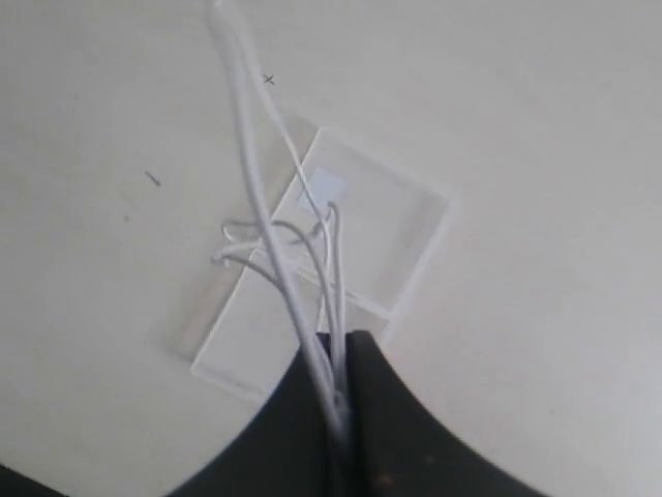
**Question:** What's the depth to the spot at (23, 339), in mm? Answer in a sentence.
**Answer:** From the lens, the spot at (23, 339) is about 356 mm away.

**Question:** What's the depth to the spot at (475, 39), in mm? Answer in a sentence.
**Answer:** From the lens, the spot at (475, 39) is about 376 mm away.

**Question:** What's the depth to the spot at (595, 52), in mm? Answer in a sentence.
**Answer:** From the lens, the spot at (595, 52) is about 379 mm away.

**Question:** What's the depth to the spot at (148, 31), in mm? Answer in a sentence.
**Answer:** From the lens, the spot at (148, 31) is about 365 mm away.

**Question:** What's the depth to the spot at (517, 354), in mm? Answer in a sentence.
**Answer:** From the lens, the spot at (517, 354) is about 369 mm away.

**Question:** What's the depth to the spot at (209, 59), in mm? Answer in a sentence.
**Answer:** From the lens, the spot at (209, 59) is about 367 mm away.

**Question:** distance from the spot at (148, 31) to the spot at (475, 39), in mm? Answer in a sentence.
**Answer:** A straight line from the spot at (148, 31) to the spot at (475, 39) would be 235 mm long.

